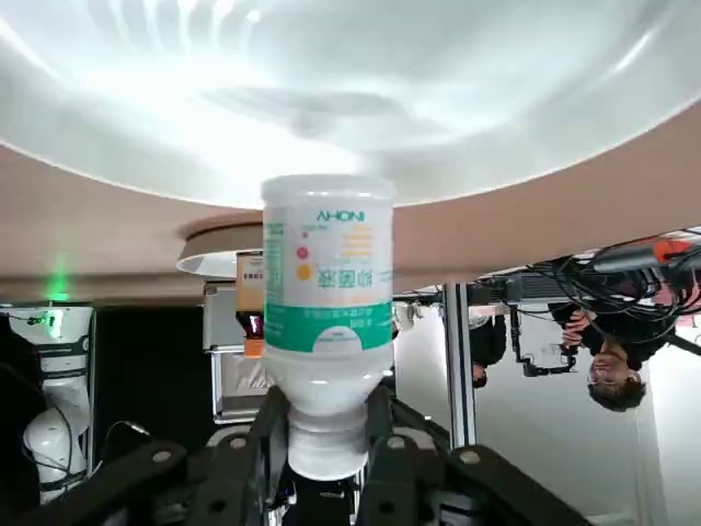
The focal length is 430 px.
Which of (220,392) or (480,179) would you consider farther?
(220,392)

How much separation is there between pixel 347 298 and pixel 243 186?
0.080 meters

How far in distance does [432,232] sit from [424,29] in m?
0.280

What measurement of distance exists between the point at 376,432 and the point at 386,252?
0.056 meters

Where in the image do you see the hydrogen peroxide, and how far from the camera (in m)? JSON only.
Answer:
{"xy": [326, 289], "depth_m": 0.129}

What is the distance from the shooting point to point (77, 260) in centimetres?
44.6

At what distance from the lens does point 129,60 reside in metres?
0.113

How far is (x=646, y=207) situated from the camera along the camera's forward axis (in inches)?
12.28

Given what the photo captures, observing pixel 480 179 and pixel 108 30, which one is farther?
pixel 480 179

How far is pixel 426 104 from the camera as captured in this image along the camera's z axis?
0.473 feet

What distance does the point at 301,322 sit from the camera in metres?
0.129

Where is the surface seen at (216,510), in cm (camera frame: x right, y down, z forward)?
(-2.5, 4.4, 7.7)

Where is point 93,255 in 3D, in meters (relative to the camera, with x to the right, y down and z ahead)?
(-0.262, -0.013, 0.427)

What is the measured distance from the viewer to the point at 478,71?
0.412 feet

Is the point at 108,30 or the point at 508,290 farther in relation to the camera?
the point at 508,290

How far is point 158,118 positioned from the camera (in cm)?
14.1

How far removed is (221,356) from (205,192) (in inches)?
31.05

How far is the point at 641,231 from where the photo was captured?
0.416 m
